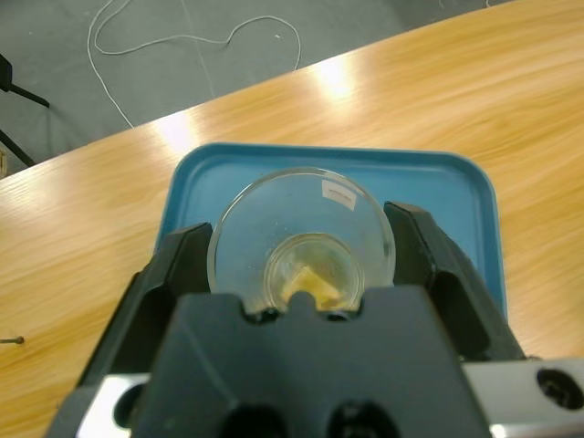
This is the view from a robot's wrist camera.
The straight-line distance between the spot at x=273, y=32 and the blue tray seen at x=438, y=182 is 144 centimeters.
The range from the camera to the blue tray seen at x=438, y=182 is 21 centimeters.
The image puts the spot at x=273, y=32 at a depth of 128 centimeters.
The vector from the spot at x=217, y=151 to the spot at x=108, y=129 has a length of 130 centimeters.
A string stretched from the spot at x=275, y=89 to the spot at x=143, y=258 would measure 18 centimeters.
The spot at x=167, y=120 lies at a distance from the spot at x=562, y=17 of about 40 centimeters.
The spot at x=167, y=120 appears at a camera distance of 25 centimeters.
